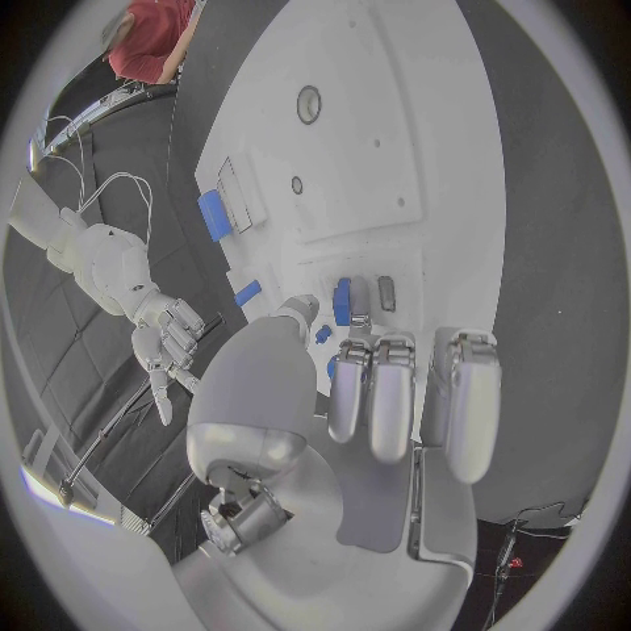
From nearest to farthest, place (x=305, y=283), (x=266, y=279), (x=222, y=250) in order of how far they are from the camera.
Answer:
(x=305, y=283), (x=266, y=279), (x=222, y=250)

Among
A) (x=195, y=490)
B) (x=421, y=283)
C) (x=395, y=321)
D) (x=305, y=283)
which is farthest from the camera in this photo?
(x=195, y=490)

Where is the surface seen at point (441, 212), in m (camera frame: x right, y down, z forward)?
(0.070, -0.047, 0.081)

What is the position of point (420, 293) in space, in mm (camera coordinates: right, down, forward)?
(68, -12, 108)

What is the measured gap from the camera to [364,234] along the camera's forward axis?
121 mm

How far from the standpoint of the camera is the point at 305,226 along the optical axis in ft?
0.471

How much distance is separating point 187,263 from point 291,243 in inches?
42.51

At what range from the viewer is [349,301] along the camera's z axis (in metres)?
0.131

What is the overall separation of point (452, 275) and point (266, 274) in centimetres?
20.1

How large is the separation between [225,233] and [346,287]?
0.199 meters

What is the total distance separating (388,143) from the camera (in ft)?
0.248

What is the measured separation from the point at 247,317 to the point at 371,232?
0.288m

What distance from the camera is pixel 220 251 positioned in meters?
0.335

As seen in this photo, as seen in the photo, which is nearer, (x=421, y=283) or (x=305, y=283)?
(x=421, y=283)

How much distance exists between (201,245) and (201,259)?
0.077 m

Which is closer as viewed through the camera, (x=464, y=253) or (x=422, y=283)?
(x=464, y=253)

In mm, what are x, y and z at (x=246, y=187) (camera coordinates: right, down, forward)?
(-73, -106, 159)

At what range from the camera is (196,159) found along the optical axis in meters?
0.233

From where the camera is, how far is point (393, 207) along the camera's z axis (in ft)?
0.301

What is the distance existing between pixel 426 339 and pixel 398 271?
0.053 m

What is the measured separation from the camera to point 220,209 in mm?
215

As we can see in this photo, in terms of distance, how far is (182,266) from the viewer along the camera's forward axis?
88.7 centimetres
